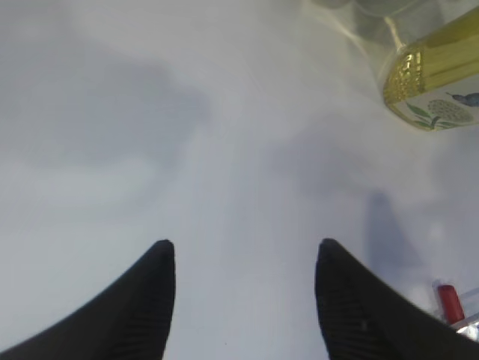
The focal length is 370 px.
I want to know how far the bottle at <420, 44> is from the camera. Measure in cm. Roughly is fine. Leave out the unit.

26

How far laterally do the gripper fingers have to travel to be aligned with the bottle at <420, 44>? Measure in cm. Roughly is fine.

right by 12

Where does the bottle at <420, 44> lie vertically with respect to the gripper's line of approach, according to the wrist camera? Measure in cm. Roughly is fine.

up by 6

